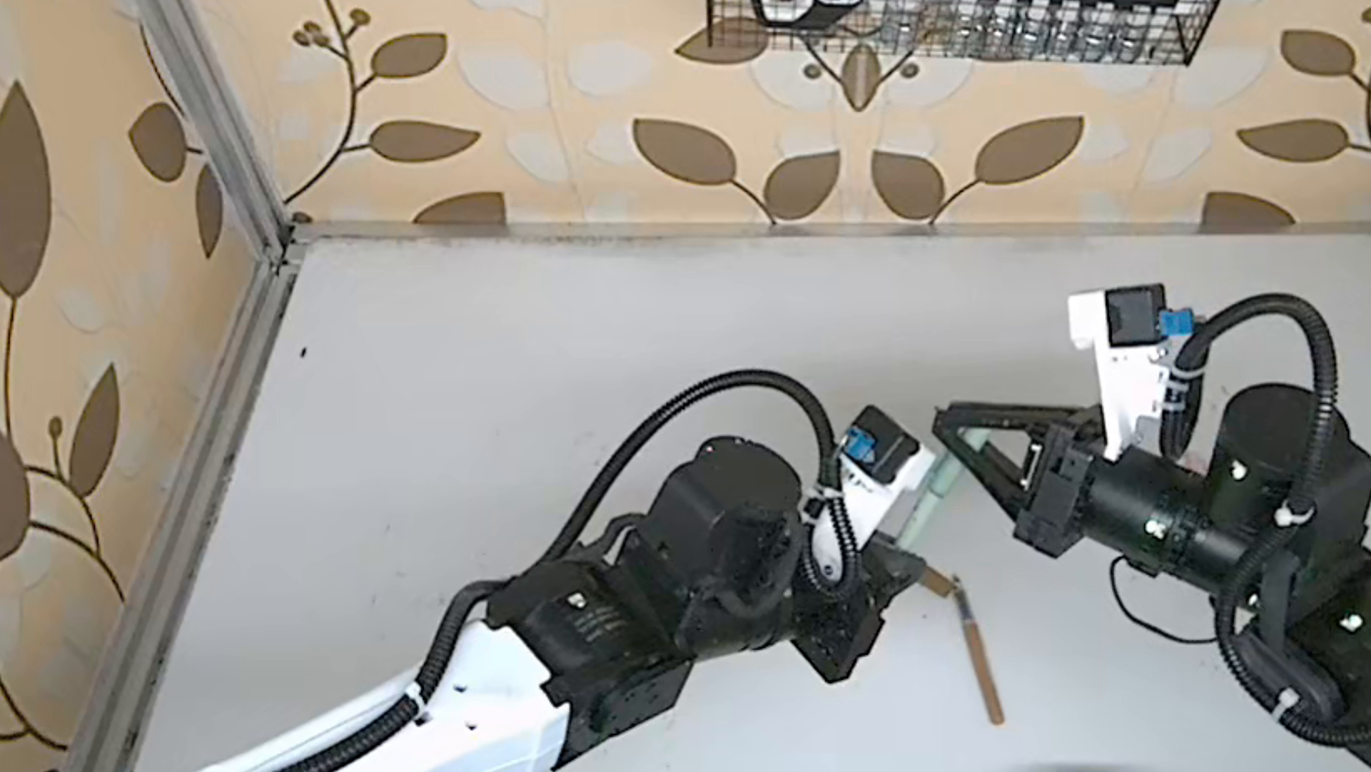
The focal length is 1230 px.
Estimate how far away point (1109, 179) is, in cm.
120.6
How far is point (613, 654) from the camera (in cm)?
55.7
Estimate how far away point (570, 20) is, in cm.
106.3
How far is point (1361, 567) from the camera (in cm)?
61.4
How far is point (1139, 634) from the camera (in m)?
0.68
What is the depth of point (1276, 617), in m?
0.58
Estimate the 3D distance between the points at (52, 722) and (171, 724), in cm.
7.9
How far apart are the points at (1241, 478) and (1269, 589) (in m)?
0.06
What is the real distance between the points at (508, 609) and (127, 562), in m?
0.62
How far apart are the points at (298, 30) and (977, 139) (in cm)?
62.8
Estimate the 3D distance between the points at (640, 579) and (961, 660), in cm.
41.5
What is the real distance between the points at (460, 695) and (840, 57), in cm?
74.2
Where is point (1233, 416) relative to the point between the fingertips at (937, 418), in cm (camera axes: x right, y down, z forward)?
12.2, -0.8, -14.1
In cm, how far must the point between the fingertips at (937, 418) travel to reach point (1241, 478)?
20.0
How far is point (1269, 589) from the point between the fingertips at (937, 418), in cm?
21.2
